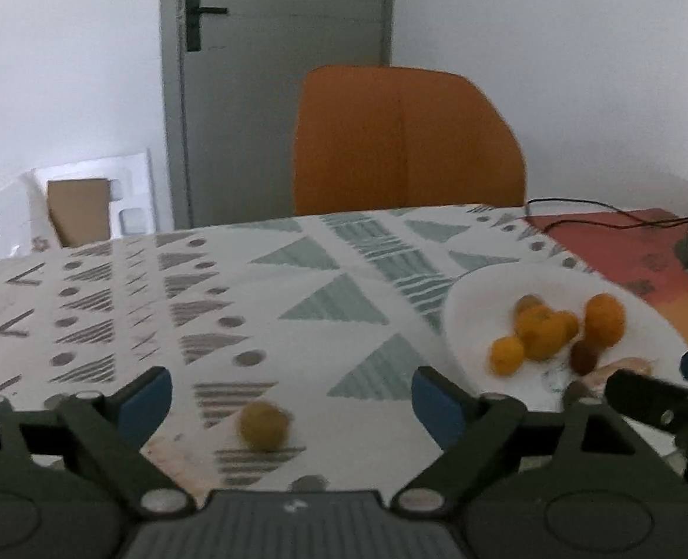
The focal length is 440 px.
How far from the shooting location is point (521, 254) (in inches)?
16.89

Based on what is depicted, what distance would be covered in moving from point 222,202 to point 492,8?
1178 millimetres

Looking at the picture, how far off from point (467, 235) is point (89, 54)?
4.595ft

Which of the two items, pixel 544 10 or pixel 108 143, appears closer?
pixel 544 10

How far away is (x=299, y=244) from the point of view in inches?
16.34

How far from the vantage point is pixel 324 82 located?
660mm

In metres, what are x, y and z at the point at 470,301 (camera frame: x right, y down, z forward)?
(0.089, 0.015, 0.297)

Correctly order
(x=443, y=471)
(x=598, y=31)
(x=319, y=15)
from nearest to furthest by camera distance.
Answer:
(x=443, y=471) → (x=598, y=31) → (x=319, y=15)

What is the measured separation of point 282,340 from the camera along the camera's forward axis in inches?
11.34

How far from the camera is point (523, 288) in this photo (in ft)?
1.07

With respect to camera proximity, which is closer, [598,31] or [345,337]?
[345,337]

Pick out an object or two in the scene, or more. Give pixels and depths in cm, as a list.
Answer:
- orange chair [406, 141]: 76.0 cm
- small yellow fruit [264, 425]: 21.1 cm
- pale scrap [174, 458]: 20.2 cm
- plate [475, 301]: 30.1 cm

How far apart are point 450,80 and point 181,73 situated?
99.6cm

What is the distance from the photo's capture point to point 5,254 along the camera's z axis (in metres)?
1.15

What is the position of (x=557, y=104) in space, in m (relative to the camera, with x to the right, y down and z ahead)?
(0.541, -0.422, 0.929)

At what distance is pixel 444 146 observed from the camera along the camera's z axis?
30.34 inches

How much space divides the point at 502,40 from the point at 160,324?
3.858 ft

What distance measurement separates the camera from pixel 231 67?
1.38 m
